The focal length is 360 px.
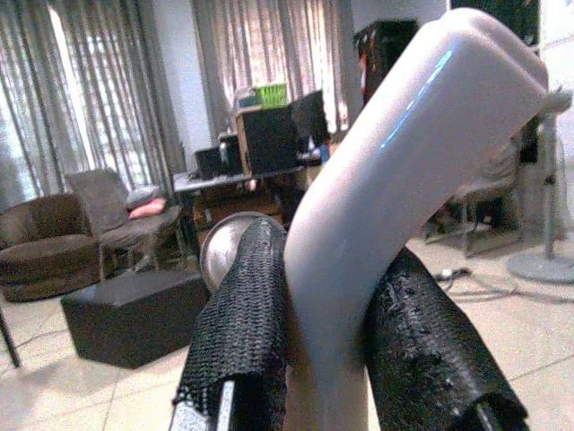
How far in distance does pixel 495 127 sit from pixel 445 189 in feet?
0.047

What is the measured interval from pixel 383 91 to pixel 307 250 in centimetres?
3.6

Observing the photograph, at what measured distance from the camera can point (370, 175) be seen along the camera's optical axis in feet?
0.223

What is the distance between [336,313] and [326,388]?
0.017 metres

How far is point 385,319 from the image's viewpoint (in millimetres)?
65

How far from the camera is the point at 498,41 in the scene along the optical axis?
0.065m

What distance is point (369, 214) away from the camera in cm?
6.8

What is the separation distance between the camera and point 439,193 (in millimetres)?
72

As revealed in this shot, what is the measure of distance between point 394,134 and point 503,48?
24mm

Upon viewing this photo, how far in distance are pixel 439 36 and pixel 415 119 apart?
0.016 metres

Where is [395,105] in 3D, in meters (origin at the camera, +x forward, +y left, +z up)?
(0.068, -0.020, 0.020)

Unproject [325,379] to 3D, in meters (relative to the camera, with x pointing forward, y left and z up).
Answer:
(0.075, -0.008, -0.034)

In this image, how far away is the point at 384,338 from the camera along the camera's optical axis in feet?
0.209

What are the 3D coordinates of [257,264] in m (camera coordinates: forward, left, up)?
(0.076, 0.006, -0.011)

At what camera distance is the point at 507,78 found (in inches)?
2.52

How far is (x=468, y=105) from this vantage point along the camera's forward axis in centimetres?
6.5

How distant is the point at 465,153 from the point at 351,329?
4.1 cm

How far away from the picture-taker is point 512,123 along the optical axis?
6.9 centimetres
